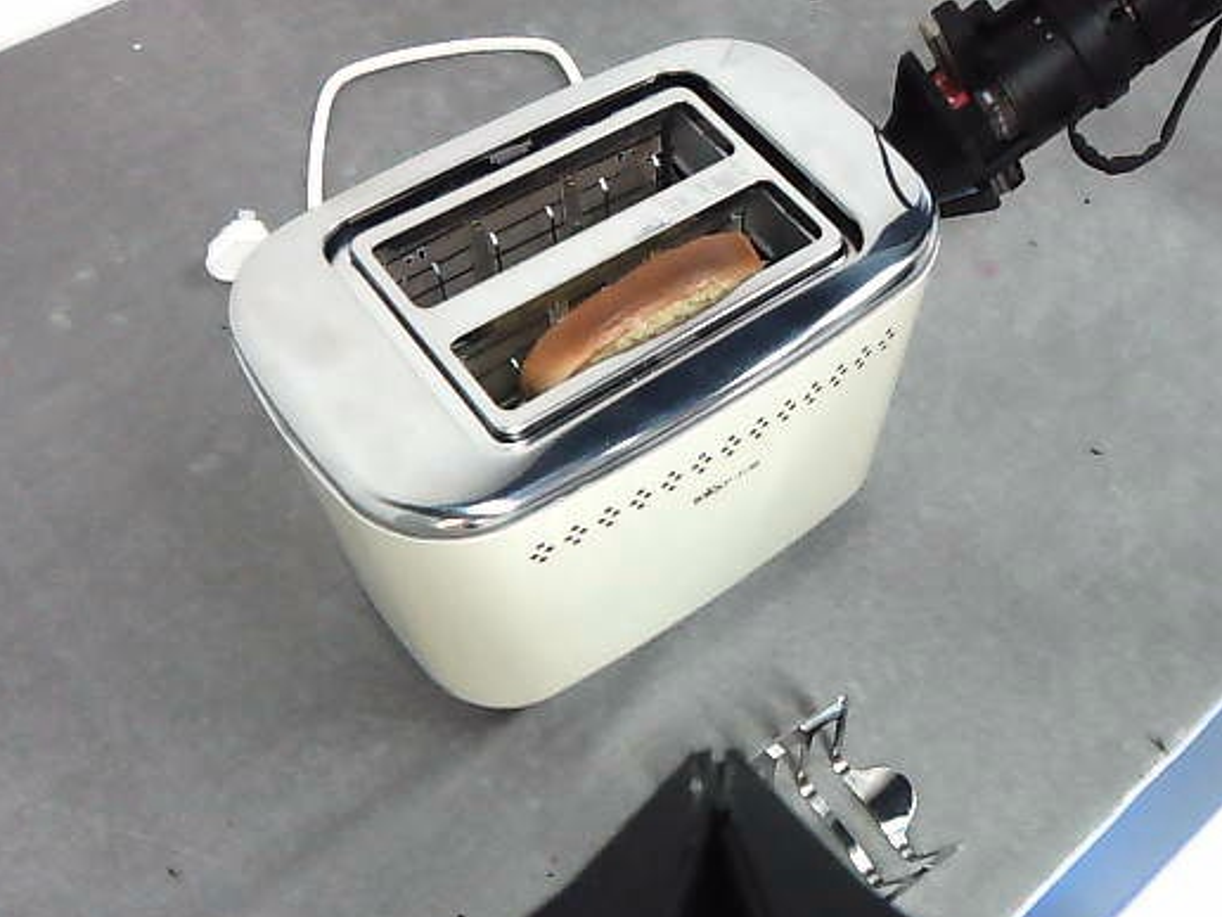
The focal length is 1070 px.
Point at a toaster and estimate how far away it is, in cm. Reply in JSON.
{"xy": [524, 536], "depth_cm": 35.3}
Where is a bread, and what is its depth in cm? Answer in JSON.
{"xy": [699, 271], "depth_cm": 38.2}
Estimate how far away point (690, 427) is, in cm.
36.4
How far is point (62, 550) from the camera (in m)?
0.52
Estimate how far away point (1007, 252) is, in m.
0.64
